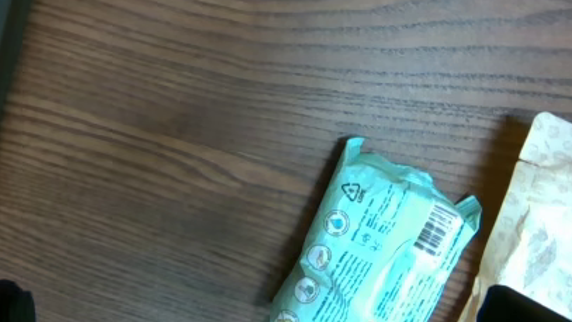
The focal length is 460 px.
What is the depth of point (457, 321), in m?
0.249
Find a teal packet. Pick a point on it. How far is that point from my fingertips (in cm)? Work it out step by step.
Where the fingertips would meet: pixel (244, 307), depth ≈ 9.5 cm
Teal packet: pixel (354, 301), depth ≈ 22.8 cm
Forward = object depth − fingertip depth = 22.8 − 9.5 = 13.3 cm
Right of the fingertips ≈ 5.4 cm
Down from the fingertips ≈ 4.4 cm
Straight-line distance = √(forward² + right² + down²) = √(13.3² + 5.4² + 4.4²) = 15.0 cm
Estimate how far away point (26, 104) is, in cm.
25.7
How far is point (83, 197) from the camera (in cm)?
25.9
